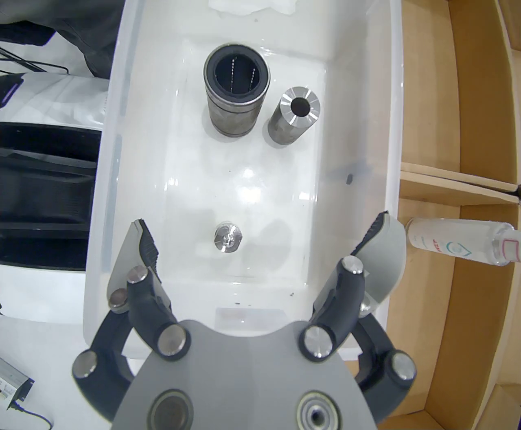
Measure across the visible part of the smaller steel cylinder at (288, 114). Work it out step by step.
True size ≈ 3.6 cm
Opposite edges: (276, 107), (311, 126)
Apparent size = √((311 - 276)² + (126 - 107)²) = 40 px
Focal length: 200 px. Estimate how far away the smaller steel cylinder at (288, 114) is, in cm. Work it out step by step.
Depth = focal length · true size / apparent size = 200 · 3.6 / 40 = 18.0 cm
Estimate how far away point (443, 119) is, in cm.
25.2
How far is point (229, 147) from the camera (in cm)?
21.8
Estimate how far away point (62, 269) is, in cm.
40.0
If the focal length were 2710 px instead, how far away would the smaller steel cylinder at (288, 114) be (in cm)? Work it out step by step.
Depth = focal length · true size / apparent size = 2710 · 3.6 / 40 = 243.9 cm
